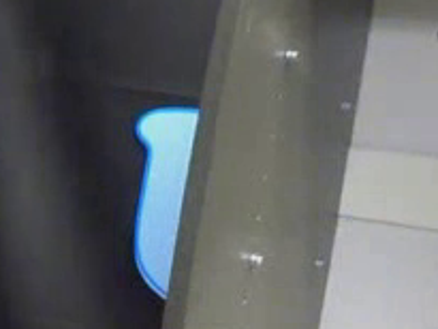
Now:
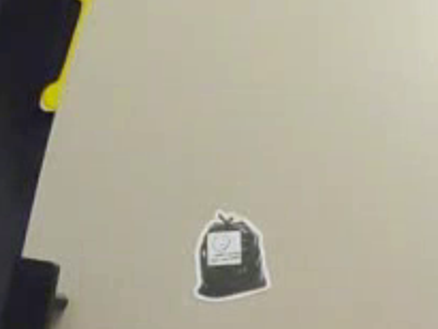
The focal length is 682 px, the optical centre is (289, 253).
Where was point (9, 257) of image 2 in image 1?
[17, 112]
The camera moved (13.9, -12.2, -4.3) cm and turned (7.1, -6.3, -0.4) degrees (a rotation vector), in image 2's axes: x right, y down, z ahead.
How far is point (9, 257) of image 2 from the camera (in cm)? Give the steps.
In image 1: (17, 112)
Lens distortion: too large to triangulate
Estimated depth ≈ 92.8 cm
